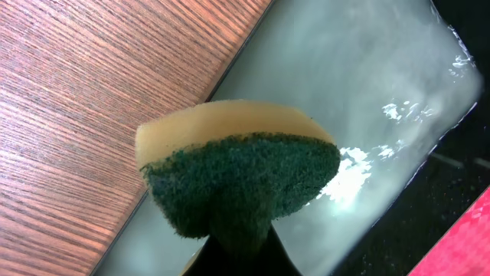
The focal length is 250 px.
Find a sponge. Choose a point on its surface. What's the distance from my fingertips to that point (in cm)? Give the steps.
Where the fingertips would meet: pixel (243, 226), depth ≈ 9.5 cm
Sponge: pixel (239, 158), depth ≈ 6.8 cm
Ahead = object depth - fingertip depth = 6.8 - 9.5 = -2.7 cm
Right of the fingertips ≈ -0.1 cm
Down from the fingertips ≈ -2.8 cm
Straight-line distance = √(ahead² + right² + down²) = √((-2.7)² + (-0.1)² + (-2.8)²) = 3.9 cm
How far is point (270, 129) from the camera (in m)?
0.072
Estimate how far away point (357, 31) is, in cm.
14.0
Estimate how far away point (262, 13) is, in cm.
12.4
